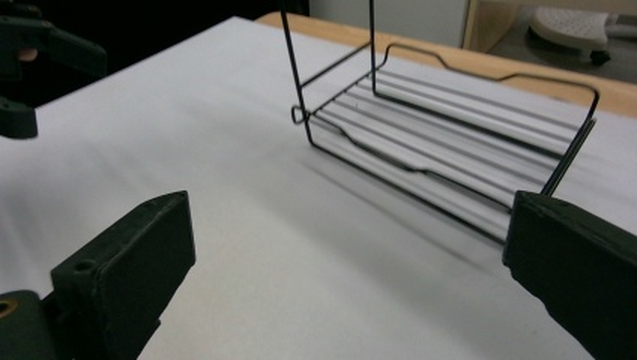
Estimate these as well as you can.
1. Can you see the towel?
no
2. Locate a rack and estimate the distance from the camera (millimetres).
x=452, y=143, 302 mm
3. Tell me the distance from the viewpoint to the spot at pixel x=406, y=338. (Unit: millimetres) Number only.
192
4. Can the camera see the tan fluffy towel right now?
no
